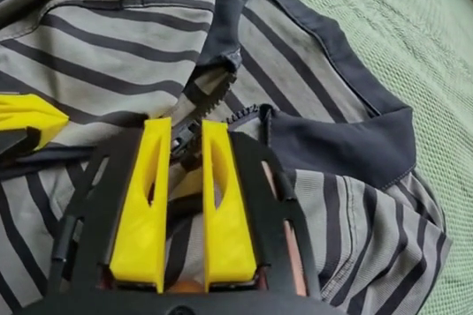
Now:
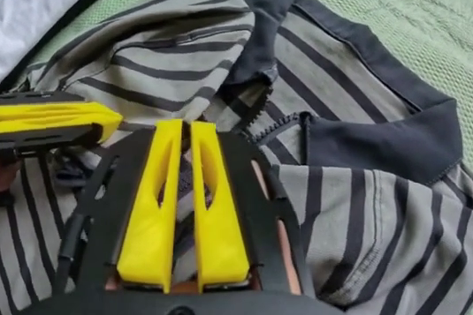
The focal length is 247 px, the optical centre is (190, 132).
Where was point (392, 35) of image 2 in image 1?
[355, 35]
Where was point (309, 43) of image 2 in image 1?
[275, 30]
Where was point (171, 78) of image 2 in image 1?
[116, 48]
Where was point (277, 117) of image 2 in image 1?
[236, 108]
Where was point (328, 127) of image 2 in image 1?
[290, 123]
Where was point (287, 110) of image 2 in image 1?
[247, 101]
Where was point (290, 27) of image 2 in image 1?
[255, 10]
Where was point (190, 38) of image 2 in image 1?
[141, 3]
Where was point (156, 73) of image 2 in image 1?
[97, 41]
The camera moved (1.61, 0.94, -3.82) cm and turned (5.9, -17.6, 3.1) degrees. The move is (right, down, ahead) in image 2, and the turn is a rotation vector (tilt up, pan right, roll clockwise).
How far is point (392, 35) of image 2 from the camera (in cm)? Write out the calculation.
Match in image 1: (355, 35)
Lens distortion: too large to triangulate
Estimated depth ~ 22.5 cm
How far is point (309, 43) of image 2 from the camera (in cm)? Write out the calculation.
Match in image 1: (275, 30)
Lens distortion: too large to triangulate
Estimated depth ~ 23.5 cm
